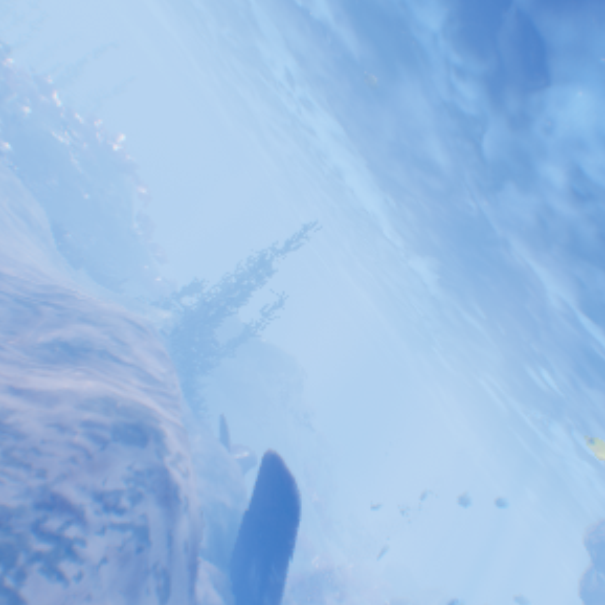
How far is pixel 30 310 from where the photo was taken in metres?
13.0

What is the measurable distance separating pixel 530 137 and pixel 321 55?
11.8 metres

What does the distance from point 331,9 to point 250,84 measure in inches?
820

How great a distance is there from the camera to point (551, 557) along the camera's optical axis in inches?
2951

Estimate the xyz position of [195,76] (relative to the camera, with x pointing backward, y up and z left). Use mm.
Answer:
(-60598, 20489, 9528)

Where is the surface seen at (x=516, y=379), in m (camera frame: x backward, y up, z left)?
(-32.59, -3.77, -10.54)

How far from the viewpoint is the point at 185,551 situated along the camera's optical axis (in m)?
9.02

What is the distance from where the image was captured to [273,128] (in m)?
44.1

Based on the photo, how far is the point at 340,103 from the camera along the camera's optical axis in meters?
26.8

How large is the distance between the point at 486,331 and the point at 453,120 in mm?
14990

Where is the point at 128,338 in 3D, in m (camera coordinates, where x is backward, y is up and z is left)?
(-13.58, -0.70, 3.46)

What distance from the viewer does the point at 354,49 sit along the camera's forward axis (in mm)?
21318

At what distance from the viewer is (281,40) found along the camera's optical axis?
28117mm

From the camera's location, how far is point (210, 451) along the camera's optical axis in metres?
18.4

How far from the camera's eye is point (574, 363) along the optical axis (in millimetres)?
23323

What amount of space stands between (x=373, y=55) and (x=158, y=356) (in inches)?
472

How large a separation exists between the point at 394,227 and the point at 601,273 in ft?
55.2
